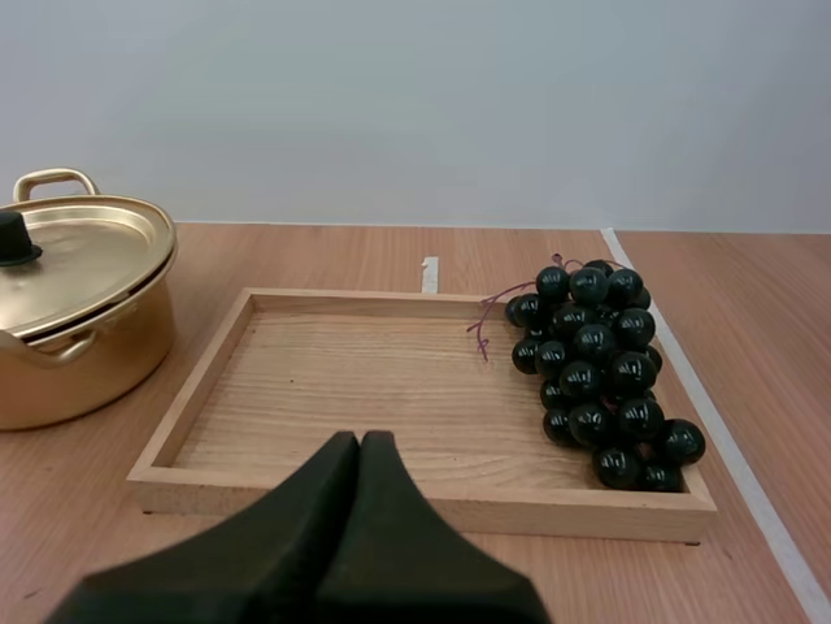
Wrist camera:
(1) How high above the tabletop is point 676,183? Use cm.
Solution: Around 4.7 centimeters.
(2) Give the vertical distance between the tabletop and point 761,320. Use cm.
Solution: Around 0.0 centimeters.
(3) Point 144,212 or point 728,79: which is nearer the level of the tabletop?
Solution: Point 144,212.
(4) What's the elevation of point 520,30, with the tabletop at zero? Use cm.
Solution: Around 16.6 centimeters.
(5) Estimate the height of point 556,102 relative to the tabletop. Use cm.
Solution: Around 11.4 centimeters.
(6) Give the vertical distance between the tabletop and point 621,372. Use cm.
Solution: Around 5.6 centimeters.
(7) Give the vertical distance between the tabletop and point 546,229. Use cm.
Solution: Around 0.0 centimeters.
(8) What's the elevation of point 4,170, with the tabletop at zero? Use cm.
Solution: Around 5.2 centimeters.
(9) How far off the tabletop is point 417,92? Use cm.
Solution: Around 12.1 centimeters.
